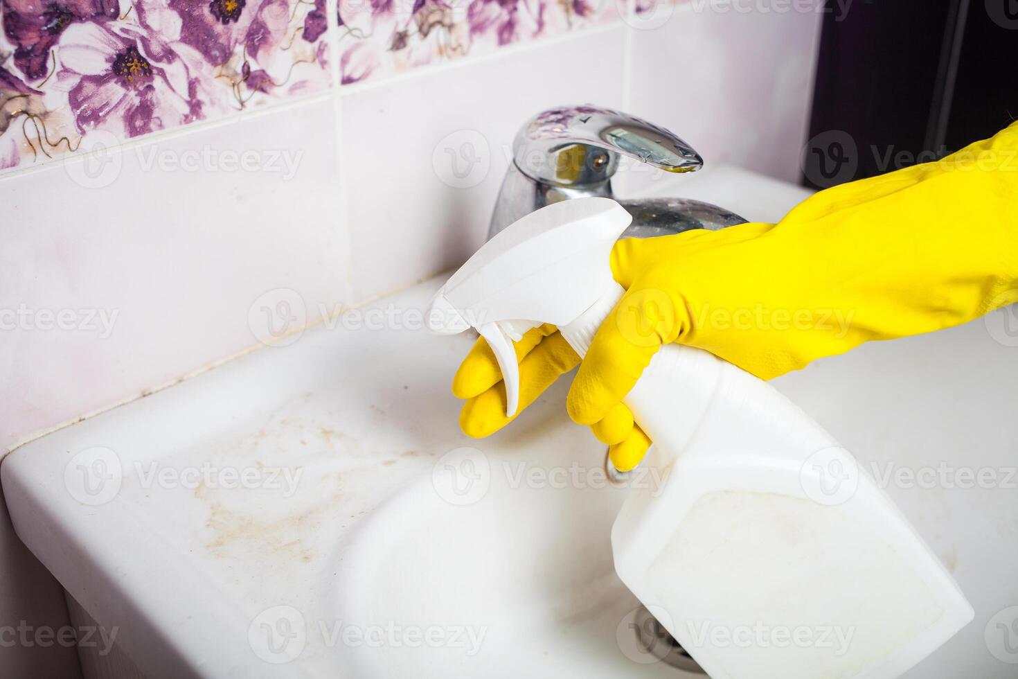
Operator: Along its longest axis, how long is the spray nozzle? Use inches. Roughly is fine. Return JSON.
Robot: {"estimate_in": 4}
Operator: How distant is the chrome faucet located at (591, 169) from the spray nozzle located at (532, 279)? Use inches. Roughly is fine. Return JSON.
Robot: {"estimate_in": 7}
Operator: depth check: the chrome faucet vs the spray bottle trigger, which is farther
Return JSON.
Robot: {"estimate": "chrome faucet"}
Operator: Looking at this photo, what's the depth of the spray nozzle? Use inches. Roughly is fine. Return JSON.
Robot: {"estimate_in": 27}
